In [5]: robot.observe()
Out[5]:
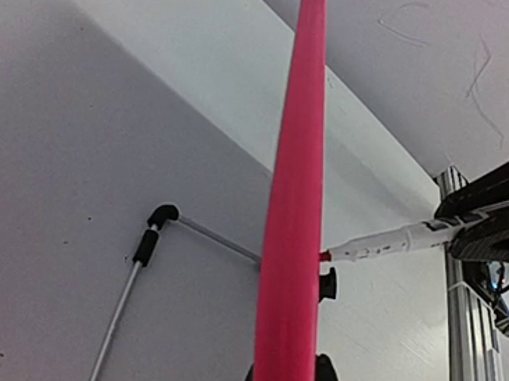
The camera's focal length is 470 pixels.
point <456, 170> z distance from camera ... 80 centimeters
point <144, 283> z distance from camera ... 30 centimeters
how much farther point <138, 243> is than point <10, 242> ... 6 centimeters
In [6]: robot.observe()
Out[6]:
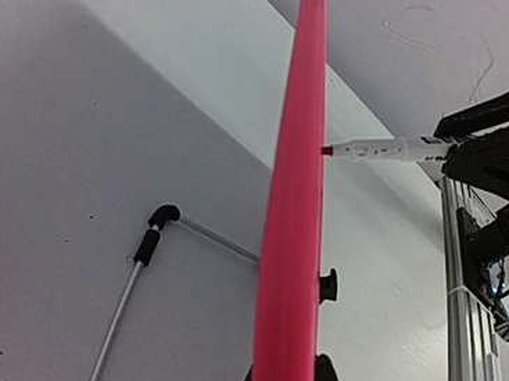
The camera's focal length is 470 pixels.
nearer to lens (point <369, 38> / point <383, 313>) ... Point <383, 313>
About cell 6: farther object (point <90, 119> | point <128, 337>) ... Point <90, 119>
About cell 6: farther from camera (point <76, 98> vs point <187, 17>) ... Point <187, 17>
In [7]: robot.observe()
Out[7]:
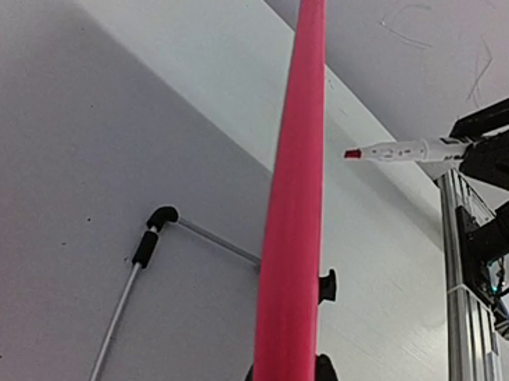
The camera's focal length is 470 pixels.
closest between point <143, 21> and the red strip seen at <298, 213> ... The red strip seen at <298, 213>
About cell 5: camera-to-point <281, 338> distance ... 5 centimeters
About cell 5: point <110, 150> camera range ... 34 centimeters
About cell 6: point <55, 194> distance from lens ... 29 centimeters
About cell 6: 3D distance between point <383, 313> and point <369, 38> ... 46 centimeters
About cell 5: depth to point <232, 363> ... 31 centimeters
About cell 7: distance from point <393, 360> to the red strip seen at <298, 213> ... 43 centimeters
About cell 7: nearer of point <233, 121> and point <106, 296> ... Point <106, 296>
